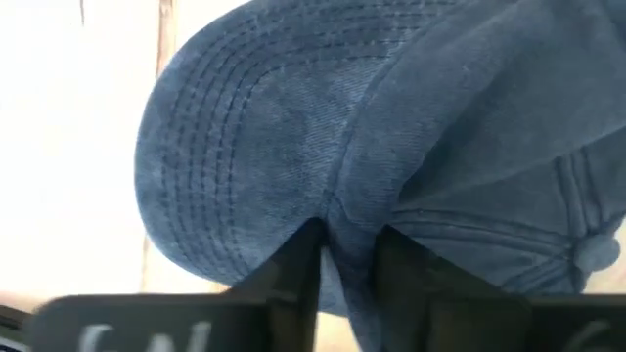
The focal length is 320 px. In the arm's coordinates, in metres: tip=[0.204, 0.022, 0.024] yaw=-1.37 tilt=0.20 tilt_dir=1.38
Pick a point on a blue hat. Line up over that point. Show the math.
Blue hat: at (341, 230)
Spot straight below the gripper: (344, 234)
Error right in the image: about 0.000 m
Error up in the image: about 0.008 m
Image right, in the arm's axes = (cos(yaw), sin(yaw)) = (cos(-1.37), sin(-1.37)) = (0.199, -0.980)
Image up, in the arm's axes = (-sin(yaw), cos(yaw)) = (0.980, 0.199)
Move = error right * image right + error up * image up = 0.000 * (0.199, -0.980) + 0.008 * (0.980, 0.199) = (0.008, 0.002) m
Goal = tip + move = (0.204, 0.022) + (0.008, 0.002) = (0.212, 0.024) m
Length of the move = sqrt(0.008^2 + 0.002^2) = 0.008 m
Already lined up (within 0.02 m)? 0.008 < 0.02, so yes
